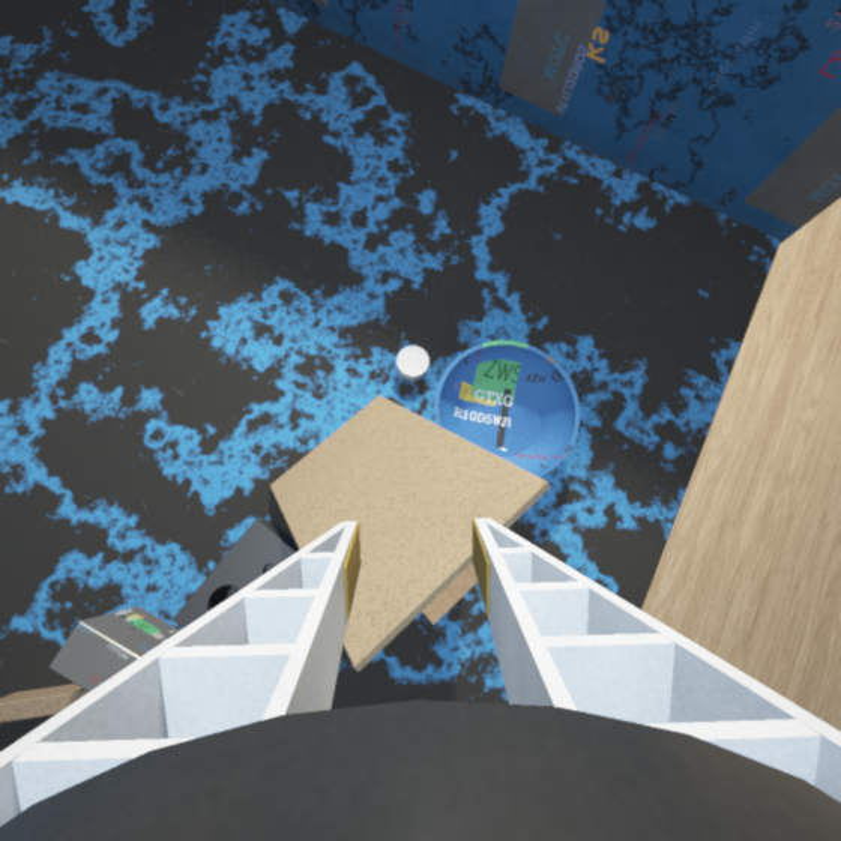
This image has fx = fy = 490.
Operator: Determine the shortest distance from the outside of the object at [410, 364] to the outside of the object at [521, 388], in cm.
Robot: 2.1
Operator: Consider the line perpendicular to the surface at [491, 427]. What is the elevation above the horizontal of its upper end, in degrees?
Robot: 90
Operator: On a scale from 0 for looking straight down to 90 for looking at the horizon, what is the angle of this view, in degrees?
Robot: 14
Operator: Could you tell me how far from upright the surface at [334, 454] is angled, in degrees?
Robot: 35
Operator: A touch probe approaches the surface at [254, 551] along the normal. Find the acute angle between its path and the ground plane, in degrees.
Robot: 90
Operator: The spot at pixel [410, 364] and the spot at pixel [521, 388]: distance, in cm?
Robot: 9.6
